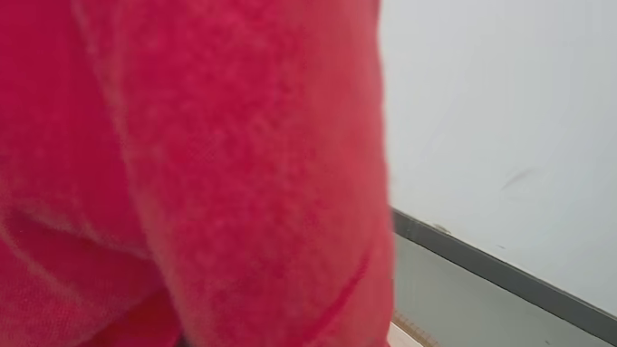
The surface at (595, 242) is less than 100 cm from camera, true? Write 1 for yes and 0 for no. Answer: 1
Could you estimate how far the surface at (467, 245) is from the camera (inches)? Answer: Approx. 25.8 in
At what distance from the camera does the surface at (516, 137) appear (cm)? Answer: Approx. 54.2 cm
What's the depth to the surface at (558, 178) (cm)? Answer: Approx. 53.4 cm
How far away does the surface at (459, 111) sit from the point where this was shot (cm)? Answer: Approx. 57.0 cm
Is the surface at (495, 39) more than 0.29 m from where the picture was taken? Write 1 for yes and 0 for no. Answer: 1
